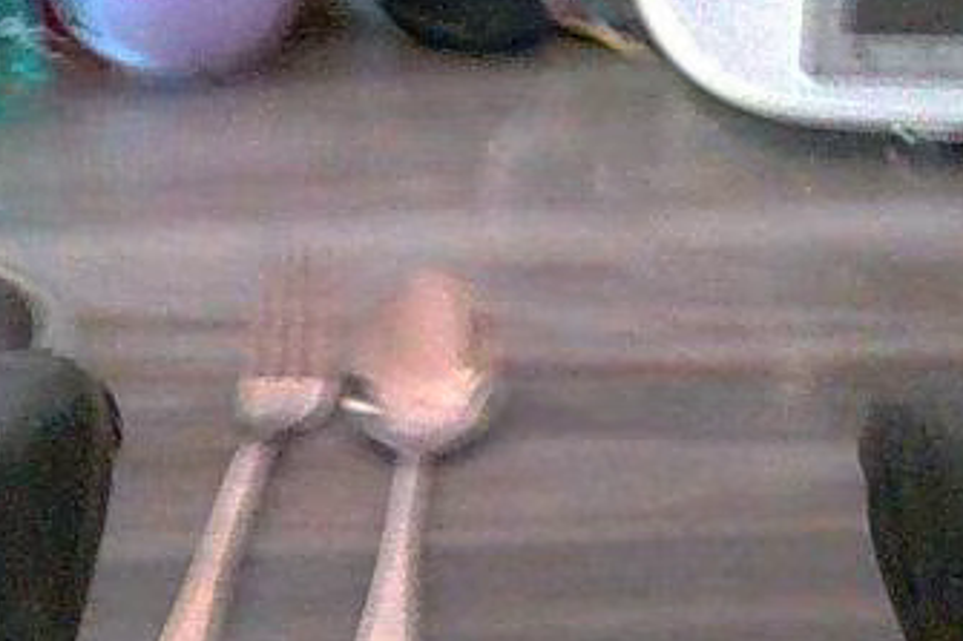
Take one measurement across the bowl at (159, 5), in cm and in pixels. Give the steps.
Physical span ≈ 13.5 cm
Endpoints: (53, 5), (297, 5)
Apparent span = 297 - 53 = 244 px
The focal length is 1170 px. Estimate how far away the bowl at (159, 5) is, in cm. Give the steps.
Depth = focal length * physical span / apparent span = 1170 * 13.5 / 244 = 64.7 cm
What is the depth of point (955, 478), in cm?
8.6
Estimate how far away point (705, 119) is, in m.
0.542
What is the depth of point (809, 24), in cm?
47.3
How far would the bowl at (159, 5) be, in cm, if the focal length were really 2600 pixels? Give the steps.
Depth = focal length * physical span / apparent span = 2600 * 13.5 / 244 = 143.9 cm
